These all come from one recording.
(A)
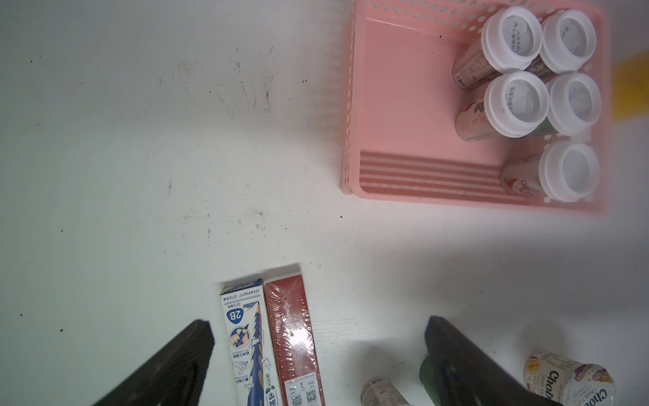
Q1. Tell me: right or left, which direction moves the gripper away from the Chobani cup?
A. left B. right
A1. A. left

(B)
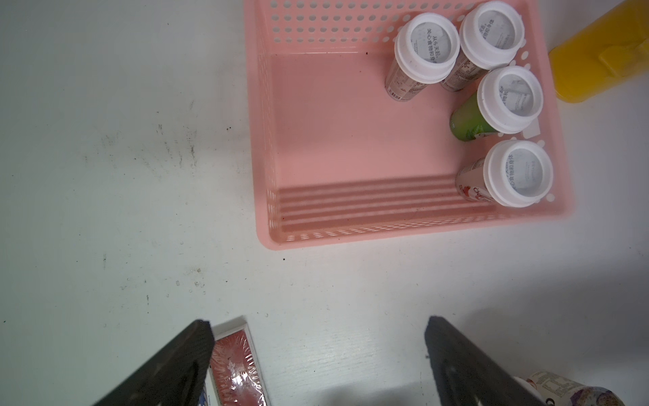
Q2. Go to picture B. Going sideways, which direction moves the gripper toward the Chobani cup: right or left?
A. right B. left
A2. A. right

